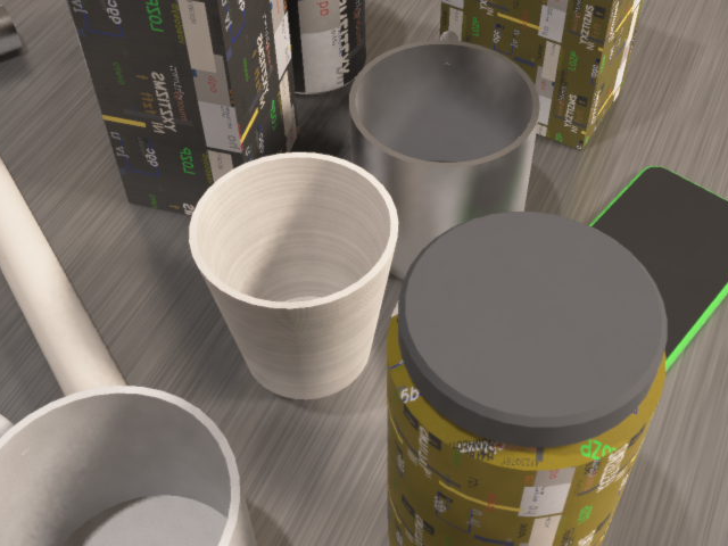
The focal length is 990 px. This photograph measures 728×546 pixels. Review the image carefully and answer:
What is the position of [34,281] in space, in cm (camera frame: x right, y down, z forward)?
(-15.2, 0.4, 46.1)

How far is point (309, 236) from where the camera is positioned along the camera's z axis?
453 mm

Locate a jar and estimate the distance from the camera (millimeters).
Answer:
(519, 383), 269 millimeters

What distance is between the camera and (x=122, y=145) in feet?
1.609

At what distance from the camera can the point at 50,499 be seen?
38.0 centimetres

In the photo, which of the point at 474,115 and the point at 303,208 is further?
the point at 474,115

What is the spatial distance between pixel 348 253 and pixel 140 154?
122 mm

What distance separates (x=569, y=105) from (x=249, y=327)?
0.762ft

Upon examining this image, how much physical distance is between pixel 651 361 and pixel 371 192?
0.173m

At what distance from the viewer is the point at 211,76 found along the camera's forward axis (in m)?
0.438

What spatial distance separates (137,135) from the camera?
1.582ft

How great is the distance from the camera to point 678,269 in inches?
18.88

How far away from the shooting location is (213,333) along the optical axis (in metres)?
0.471

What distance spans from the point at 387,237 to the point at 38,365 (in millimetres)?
179

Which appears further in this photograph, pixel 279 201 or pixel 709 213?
pixel 709 213

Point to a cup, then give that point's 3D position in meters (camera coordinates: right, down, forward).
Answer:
(294, 256), at (-0.033, -0.008, 0.461)

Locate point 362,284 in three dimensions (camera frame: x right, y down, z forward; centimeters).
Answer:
(-0.1, 0.5, 37.9)

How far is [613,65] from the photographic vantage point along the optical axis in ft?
1.731

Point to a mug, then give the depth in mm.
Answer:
(444, 124), 516 mm

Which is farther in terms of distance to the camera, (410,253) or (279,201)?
(410,253)
